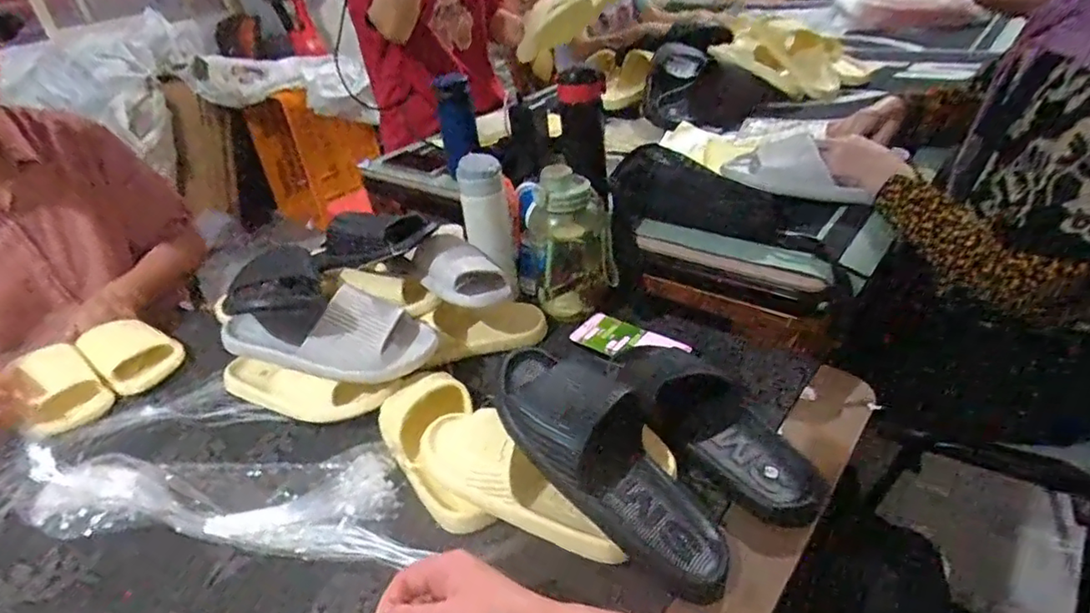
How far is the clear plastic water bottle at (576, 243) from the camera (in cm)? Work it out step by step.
Edge pixels: (560, 164), (578, 320)
Real size across the line of sight ~ 22.6 cm
Size in pixels = sqrt((578 - 560)**2 + (320 - 164)**2) = 157 px
Focal length ~ 590 px
Distance = focal length * real size / size in pixels = 590 * 22.6 / 157 = 84.9 cm
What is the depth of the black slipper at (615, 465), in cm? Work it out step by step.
Edge pixels: (507, 356), (721, 598)
Real size across the line of sight ~ 30.4 cm
Size in pixels = sqrt((721 - 507)**2 + (598 - 356)**2) = 323 px
Distance = focal length * real size / size in pixels = 590 * 30.4 / 323 = 55.5 cm
